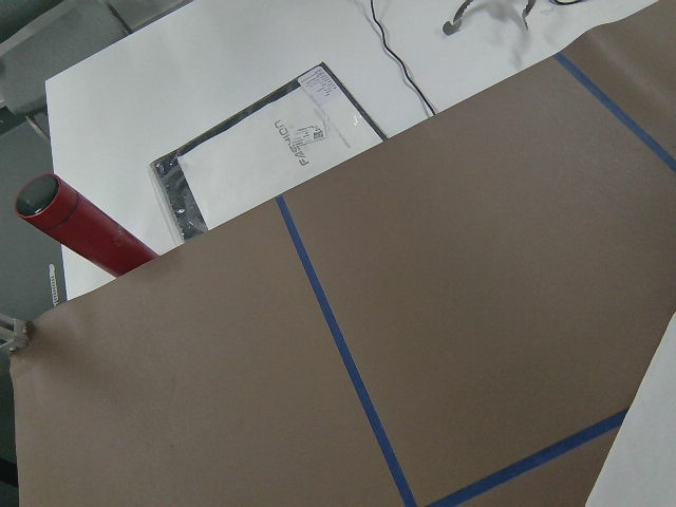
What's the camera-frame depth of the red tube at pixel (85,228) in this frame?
59.7cm
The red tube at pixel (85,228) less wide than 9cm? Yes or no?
yes
